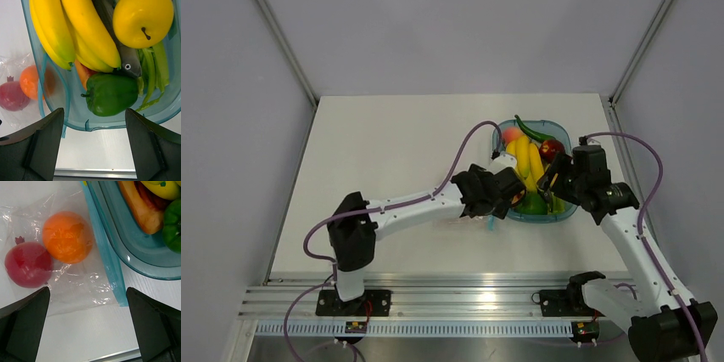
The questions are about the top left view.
Q: The bag at (7, 64) is on the left or the right of the end effector?
[1] right [2] left
A: 2
Q: How much more forward travel do the fingers need to be level with the green pepper at (113, 92)?
[1] 4.0 centimeters [2] 6.9 centimeters
A: 2
Q: how far do the fingers have to go forward to get to the bag at (7, 64)
[1] 25.2 centimeters [2] 35.9 centimeters [3] 51.1 centimeters [4] 17.7 centimeters
A: 1
Q: Is the yellow fruit at (143, 22) at a distance of less than 30 centimeters from the tips of the gripper fingers?
[1] No [2] Yes
A: 2
Q: How far should you strafe to line up with the green pepper at (113, 92)?
[1] 3.0 centimeters to the left [2] 3.0 centimeters to the right
A: 2
